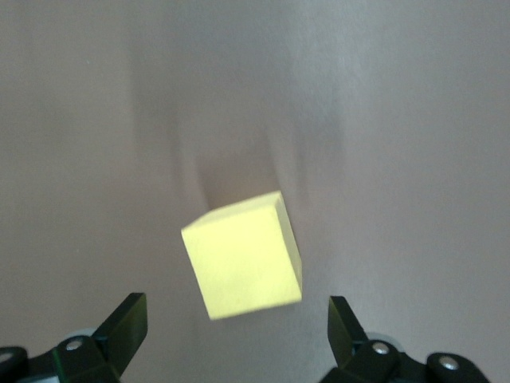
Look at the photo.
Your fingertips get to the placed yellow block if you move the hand 0 cm right, 3 cm up and 2 cm forward.
